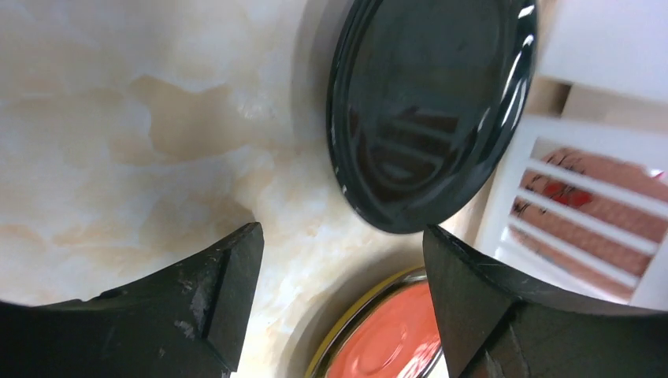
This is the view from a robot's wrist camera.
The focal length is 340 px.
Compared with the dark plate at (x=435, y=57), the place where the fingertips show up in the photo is lower.
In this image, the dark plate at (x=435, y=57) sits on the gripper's right.
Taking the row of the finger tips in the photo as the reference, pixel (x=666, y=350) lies below it.
